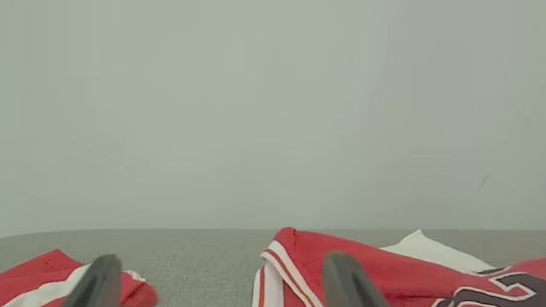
Estimate the distance from the camera to the point at column 269, row 220.
A) 26.1 inches B) 13.7 inches C) 49.7 inches
A)
From the camera, how far is the point at column 203, row 20?
A) 23.9 inches B) 13.5 inches
A)
what is distance between the point at column 269, row 220 and the point at column 370, row 197
A) 5.2 inches B) 3.4 inches
A)
depth from camera for the point at column 433, row 61
A) 24.8 inches B) 14.0 inches C) 7.9 inches
A)
